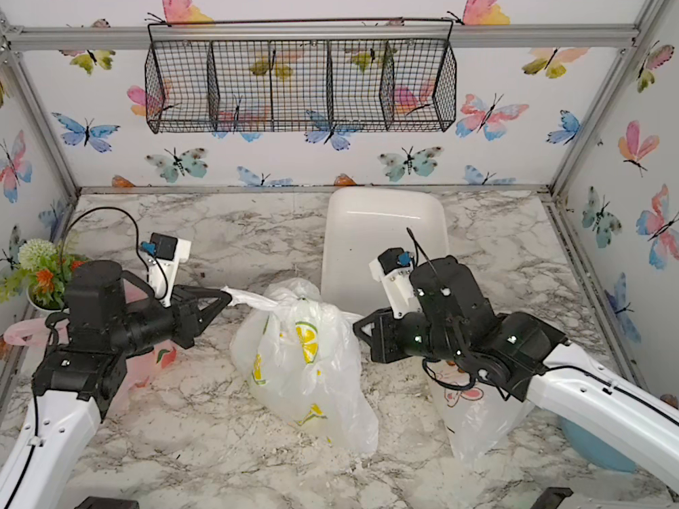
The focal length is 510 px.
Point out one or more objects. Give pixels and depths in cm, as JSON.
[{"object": "potted flower plant", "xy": [43, 275], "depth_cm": 83.8}]
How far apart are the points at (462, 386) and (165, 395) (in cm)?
53.6
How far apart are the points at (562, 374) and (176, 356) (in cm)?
66.4
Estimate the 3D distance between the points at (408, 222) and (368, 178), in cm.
16.2
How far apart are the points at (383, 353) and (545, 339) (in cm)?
19.6
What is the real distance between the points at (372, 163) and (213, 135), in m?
0.380
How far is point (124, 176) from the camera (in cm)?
125.1
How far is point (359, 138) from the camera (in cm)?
116.5
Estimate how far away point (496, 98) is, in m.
1.087
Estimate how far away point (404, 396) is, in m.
0.912
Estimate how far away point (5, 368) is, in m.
0.999
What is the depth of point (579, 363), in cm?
51.0
